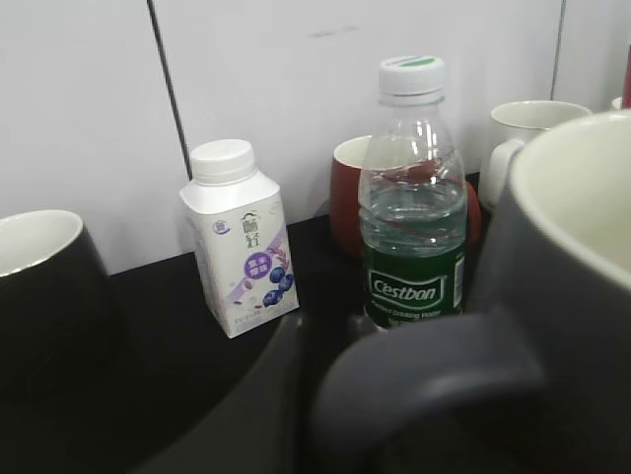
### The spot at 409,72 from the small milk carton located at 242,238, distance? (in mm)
Around 142 mm

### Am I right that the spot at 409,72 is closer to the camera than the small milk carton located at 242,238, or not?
Yes

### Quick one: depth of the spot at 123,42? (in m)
Around 0.346 m

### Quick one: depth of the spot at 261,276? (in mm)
Around 318 mm

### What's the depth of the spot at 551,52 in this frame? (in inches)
Around 20.5 in

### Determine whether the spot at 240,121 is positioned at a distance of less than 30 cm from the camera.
No

